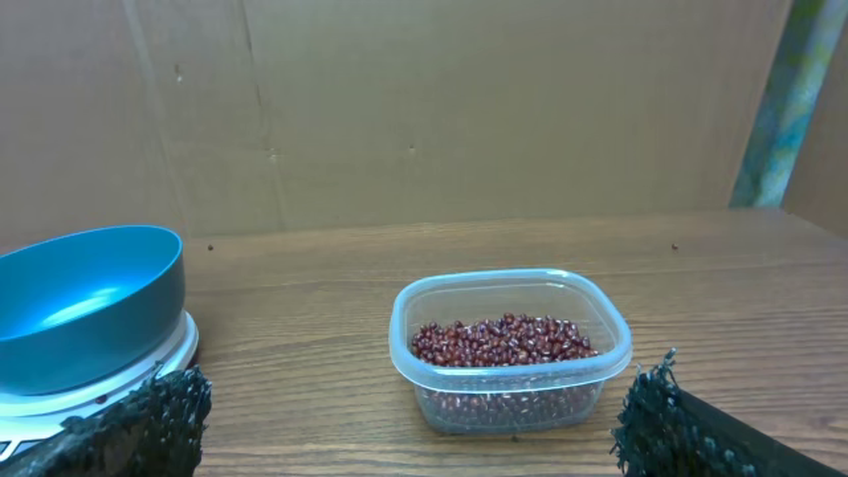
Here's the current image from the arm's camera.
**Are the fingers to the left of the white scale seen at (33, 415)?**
No

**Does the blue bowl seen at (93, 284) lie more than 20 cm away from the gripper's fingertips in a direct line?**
Yes

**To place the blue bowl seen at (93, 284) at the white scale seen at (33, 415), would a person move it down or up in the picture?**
down

